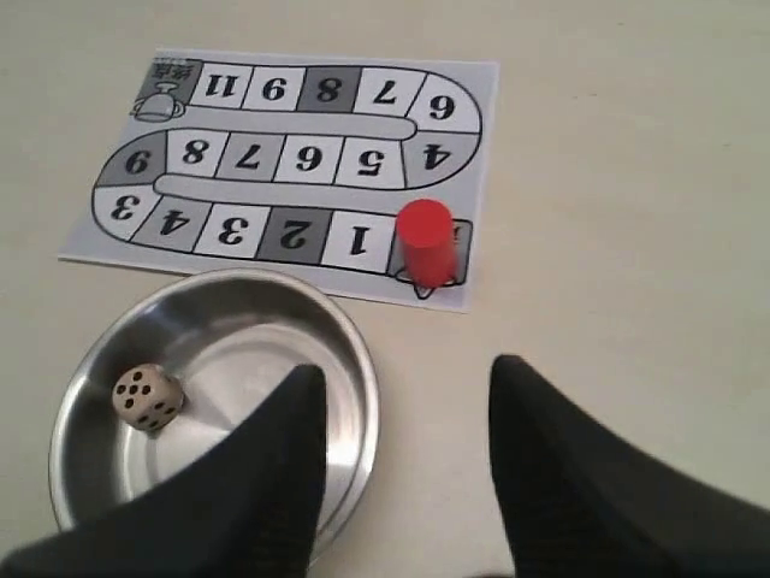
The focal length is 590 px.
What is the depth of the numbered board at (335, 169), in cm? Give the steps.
Physical span ~ 29.3 cm
Endpoints: (119, 142), (482, 188)
Span in pixels = sqrt((482 - 119)**2 + (188 - 142)**2) = 366 px
Depth = focal length * physical span / span in pixels = 590 * 29.3 / 366 = 47.2 cm
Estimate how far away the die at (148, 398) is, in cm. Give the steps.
Physical span ~ 3.9 cm
Endpoints: (120, 376), (172, 418)
Span in pixels = sqrt((172 - 120)**2 + (418 - 376)**2) = 67 px
Depth = focal length * physical span / span in pixels = 590 * 3.9 / 67 = 34.3 cm
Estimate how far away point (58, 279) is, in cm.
42.6
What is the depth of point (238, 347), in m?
0.383
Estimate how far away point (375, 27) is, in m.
0.510
